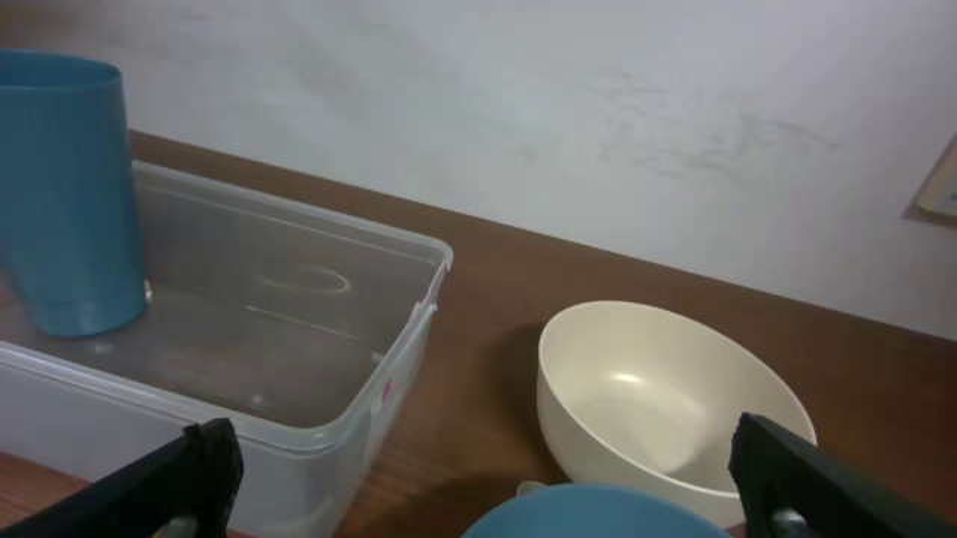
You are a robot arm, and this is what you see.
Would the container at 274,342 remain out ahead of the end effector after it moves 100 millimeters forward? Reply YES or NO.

YES.

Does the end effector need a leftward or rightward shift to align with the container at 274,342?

For the container at 274,342, it's left.

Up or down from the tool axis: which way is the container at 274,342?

The gripper should go down.

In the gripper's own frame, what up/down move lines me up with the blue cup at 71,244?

Move 3.8 centimeters down.

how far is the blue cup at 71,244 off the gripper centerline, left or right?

About 24.7 centimeters to the left, I think.

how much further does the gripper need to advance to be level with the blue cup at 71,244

Around 19.8 centimeters to go.

